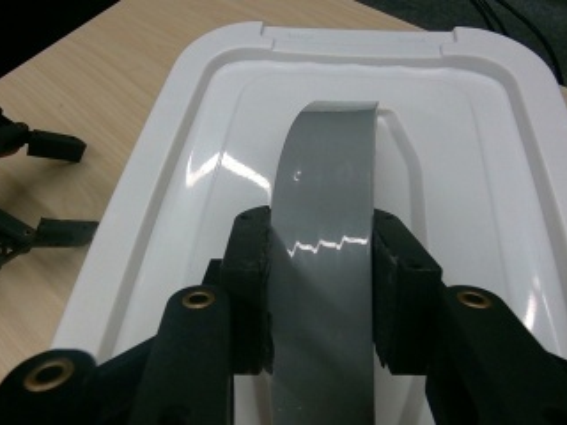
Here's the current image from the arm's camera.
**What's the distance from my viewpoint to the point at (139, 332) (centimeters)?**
14.0 centimeters

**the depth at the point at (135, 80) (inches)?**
15.1 inches

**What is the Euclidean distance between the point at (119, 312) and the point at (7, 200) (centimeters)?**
25.6 centimeters

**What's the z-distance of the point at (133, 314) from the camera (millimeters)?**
145 millimeters

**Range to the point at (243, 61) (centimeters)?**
19.1 centimeters

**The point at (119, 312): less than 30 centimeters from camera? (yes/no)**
yes

